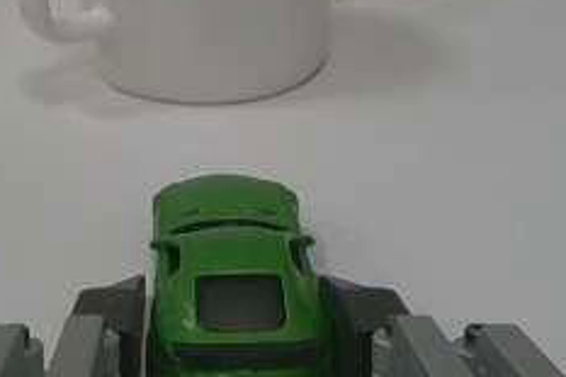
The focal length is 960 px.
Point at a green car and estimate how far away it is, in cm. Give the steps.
Location: (239, 322)
Opposite edges: (154, 284), (317, 284)
Span in pixels = 317 - 154 = 163 px
Physical span ~ 3.4 cm
Depth = focal length * physical span / span in pixels = 960 * 3.4 / 163 = 20.0 cm
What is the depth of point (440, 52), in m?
0.365
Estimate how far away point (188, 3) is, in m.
0.309
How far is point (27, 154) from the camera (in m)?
0.298
